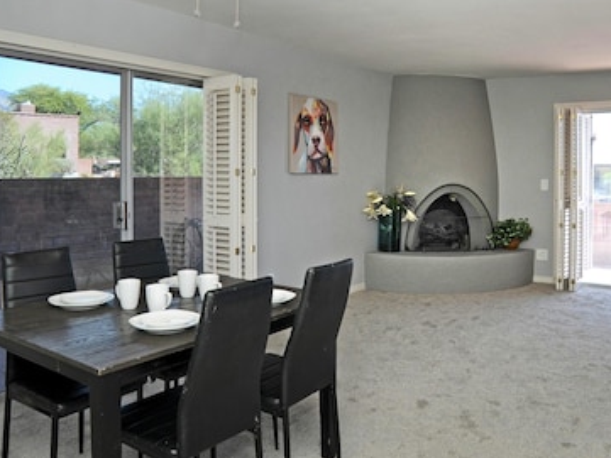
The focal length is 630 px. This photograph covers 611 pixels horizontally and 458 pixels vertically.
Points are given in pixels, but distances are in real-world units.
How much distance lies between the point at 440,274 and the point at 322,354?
4.09 m

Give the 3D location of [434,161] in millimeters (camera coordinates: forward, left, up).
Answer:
(6916, -1427, 747)

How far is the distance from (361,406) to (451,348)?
132 centimetres

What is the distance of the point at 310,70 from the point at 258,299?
4067 mm

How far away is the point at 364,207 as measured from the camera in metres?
6.67

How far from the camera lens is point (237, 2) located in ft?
13.6

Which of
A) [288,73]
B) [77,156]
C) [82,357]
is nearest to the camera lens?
[82,357]

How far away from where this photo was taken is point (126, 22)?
4.18 meters

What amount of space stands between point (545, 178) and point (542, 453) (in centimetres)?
479

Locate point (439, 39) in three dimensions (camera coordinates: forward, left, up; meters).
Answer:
(5.11, -1.10, 1.55)

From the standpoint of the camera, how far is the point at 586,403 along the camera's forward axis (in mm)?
3398

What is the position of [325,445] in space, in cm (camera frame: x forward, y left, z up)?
(278, -9, -95)

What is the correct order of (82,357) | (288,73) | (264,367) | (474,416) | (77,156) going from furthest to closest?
(288,73)
(77,156)
(474,416)
(264,367)
(82,357)

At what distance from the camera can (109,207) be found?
14.0ft

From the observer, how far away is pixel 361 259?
670 cm

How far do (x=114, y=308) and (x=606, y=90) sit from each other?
5.90 meters

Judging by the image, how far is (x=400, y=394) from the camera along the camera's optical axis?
3580 mm

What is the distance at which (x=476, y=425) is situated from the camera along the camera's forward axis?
3129mm

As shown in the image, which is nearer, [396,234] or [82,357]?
[82,357]

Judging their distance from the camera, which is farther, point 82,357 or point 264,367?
point 264,367

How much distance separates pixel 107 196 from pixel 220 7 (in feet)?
4.85

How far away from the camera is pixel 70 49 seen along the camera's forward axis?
385 cm

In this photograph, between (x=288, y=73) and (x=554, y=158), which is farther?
(x=554, y=158)
